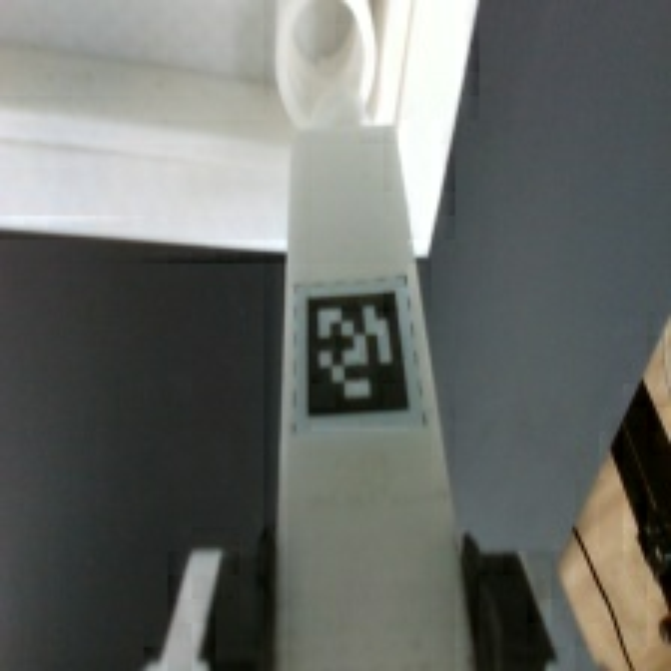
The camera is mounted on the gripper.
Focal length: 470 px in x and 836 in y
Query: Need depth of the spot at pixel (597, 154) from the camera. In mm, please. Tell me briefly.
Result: Depth: 216 mm.
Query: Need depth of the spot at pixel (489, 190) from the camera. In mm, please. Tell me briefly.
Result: Depth: 218 mm.
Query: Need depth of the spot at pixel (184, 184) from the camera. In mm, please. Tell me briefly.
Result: Depth: 172 mm.
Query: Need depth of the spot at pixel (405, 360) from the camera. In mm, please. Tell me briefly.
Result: Depth: 91 mm.
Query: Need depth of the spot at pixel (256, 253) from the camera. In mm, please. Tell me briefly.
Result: Depth: 221 mm.
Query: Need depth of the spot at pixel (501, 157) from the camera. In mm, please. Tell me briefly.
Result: Depth: 212 mm.
